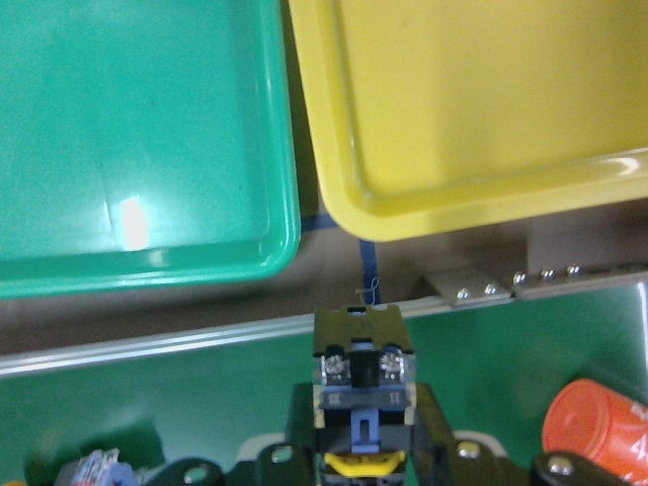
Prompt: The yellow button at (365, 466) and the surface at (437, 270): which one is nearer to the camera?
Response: the yellow button at (365, 466)

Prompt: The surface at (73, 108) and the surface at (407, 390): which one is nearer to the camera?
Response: the surface at (407, 390)

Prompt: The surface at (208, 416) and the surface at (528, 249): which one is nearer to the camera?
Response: the surface at (208, 416)

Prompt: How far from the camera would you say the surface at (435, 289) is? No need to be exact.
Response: 0.28 m

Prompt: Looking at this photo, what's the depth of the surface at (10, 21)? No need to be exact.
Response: 0.29 m

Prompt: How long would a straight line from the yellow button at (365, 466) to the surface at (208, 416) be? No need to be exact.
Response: 0.16 m

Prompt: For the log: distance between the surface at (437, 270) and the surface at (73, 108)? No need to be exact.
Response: 0.26 m

